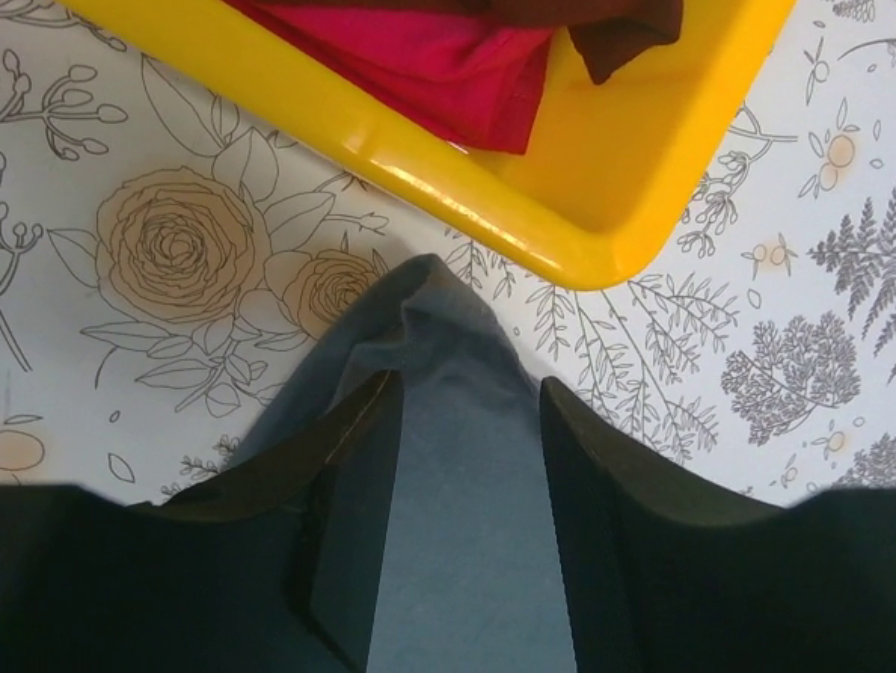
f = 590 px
Prompt: To drag the floral-patterned table cloth near (183, 249) toward the centre of the photo, which way should it be pulled, right or left? Return JSON.
Response: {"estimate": "right"}

Prompt: Which half, top or bottom, does the floral-patterned table cloth near (183, 249) occupy after the frame is given a three-quarter turn anticlockwise? Return JSON.
Response: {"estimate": "top"}

